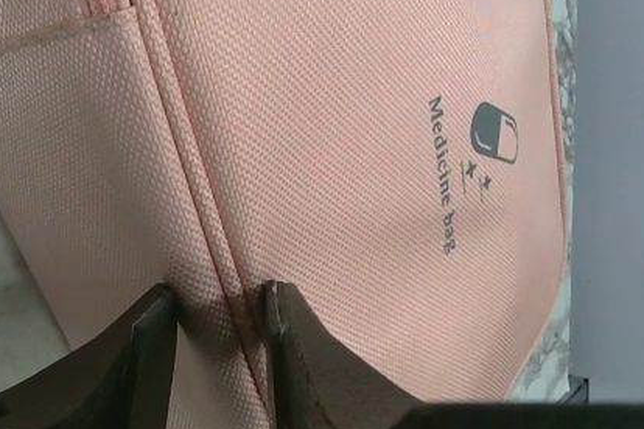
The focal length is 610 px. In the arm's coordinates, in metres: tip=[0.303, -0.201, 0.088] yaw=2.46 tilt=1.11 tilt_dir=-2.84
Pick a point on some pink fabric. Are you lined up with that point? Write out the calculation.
Pink fabric: pixel (262, 81)
Spot straight below the gripper: (218, 296)
Gap right in the image ≈ -0.003 m
Gap up in the image ≈ 0.050 m
Image right, in the arm's axes = (cos(yaw), sin(yaw)) = (cos(2.46), sin(2.46)) = (-0.777, 0.630)
Image up, in the arm's axes = (-sin(yaw), cos(yaw)) = (-0.630, -0.777)
Move = gap right · image right + gap up · image up = -0.003 · (-0.777, 0.630) + 0.050 · (-0.630, -0.777) = (-0.029, -0.041) m
New position = tip + move = (0.303, -0.201) + (-0.029, -0.041) = (0.274, -0.242) m
Length of the move = √((-0.029)² + (-0.041)²) = 0.050 m
Lined up (within 0.02 m)? 0.050 ≥ 0.02, so no
